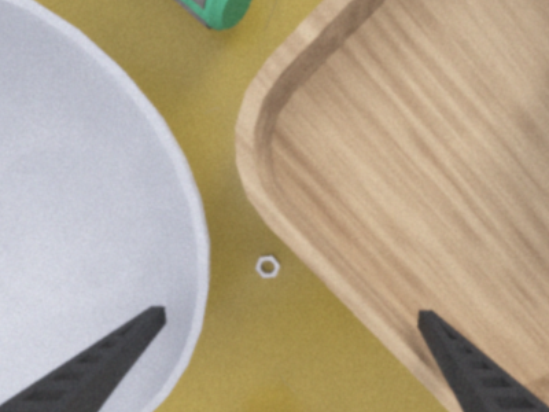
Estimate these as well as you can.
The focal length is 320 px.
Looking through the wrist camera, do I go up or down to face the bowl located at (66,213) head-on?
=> up
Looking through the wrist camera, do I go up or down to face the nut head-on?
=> up
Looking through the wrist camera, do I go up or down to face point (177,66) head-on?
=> up
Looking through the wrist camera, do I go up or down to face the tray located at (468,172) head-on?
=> up
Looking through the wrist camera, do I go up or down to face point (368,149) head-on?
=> up
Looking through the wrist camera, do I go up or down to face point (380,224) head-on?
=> up
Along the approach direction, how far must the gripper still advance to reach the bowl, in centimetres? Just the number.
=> 2.4
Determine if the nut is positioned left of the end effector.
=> Yes
